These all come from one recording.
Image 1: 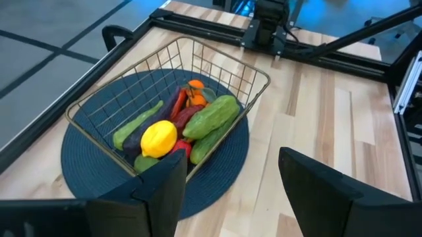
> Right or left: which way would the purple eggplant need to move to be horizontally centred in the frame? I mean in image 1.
right
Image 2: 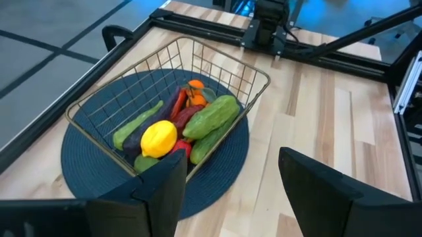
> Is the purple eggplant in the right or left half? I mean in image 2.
left
